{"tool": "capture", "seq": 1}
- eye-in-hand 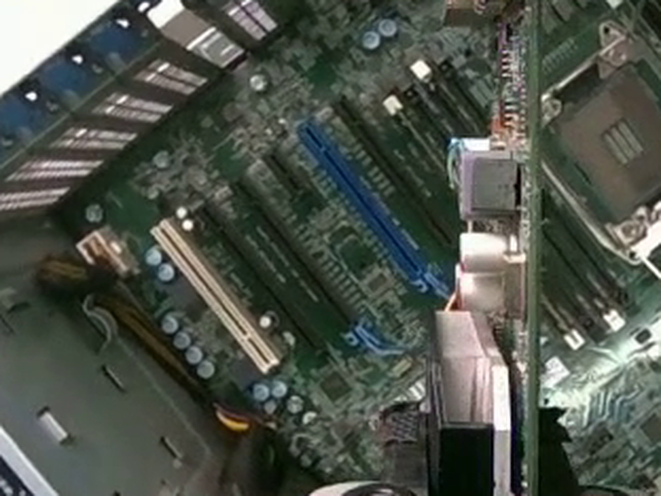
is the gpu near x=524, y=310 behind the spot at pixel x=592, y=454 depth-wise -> no
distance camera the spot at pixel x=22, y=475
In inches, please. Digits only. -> 10.8
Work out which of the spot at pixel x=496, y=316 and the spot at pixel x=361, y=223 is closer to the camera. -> spot at pixel x=496, y=316
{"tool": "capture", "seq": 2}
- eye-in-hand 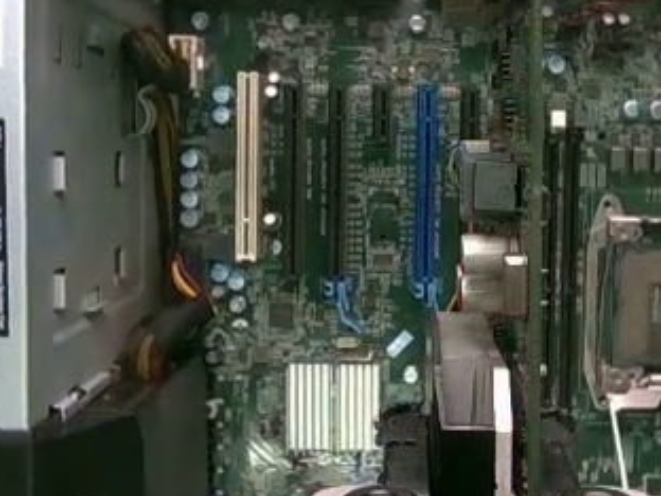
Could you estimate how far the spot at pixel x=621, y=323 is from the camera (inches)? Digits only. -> 15.2
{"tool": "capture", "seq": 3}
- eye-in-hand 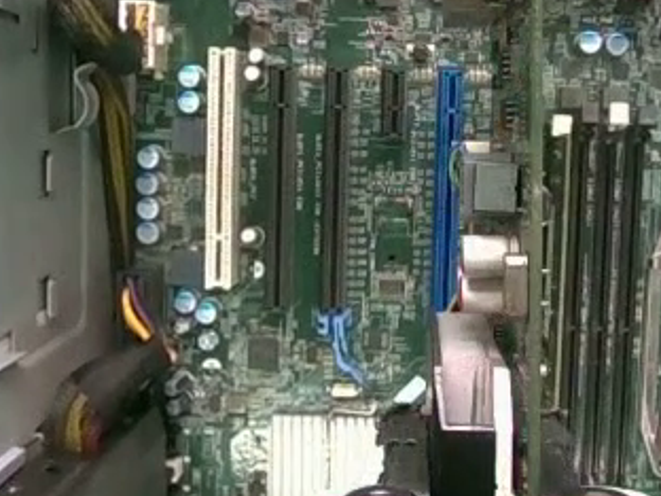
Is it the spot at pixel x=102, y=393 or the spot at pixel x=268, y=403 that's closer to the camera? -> spot at pixel x=102, y=393
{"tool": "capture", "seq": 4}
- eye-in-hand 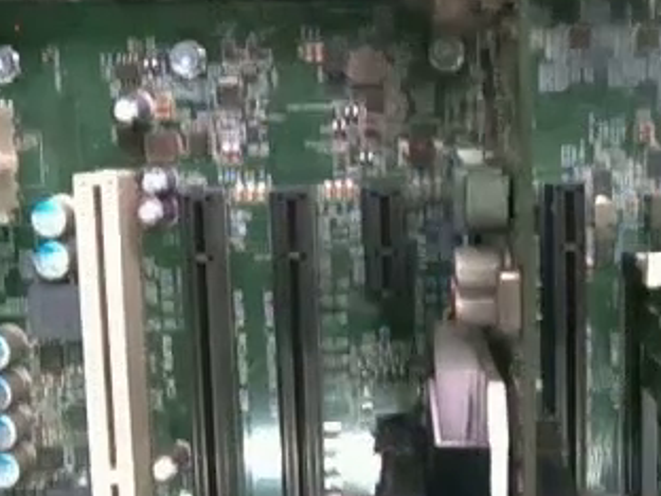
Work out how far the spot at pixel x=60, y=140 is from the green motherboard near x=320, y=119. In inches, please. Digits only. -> 2.3
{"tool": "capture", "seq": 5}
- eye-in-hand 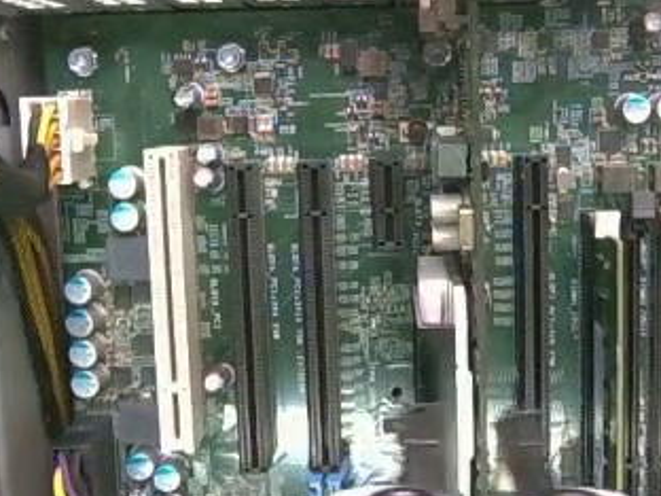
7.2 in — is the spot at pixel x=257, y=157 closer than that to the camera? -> no
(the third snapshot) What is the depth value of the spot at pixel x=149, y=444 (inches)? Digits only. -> 11.4
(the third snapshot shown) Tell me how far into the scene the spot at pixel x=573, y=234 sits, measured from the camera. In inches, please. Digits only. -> 11.9
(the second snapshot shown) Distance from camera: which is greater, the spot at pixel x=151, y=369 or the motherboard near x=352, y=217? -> motherboard near x=352, y=217
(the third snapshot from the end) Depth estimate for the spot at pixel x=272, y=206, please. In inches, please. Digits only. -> 12.1
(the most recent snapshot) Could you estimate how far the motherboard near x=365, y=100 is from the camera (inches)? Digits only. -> 9.3
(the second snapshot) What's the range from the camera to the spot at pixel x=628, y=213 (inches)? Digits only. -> 15.0
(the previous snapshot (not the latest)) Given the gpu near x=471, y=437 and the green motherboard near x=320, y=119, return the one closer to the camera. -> gpu
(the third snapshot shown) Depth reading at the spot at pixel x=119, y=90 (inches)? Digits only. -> 11.4
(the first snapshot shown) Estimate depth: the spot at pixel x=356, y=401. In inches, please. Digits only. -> 16.2
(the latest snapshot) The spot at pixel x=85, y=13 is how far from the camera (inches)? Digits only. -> 9.4
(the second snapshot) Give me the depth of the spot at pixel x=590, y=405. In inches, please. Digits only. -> 15.5
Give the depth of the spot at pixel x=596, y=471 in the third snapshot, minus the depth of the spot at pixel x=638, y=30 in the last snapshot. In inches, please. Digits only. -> 3.5
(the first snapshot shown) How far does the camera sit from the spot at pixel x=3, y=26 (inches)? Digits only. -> 10.1
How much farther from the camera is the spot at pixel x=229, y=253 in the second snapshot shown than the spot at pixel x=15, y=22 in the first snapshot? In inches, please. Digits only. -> 5.5
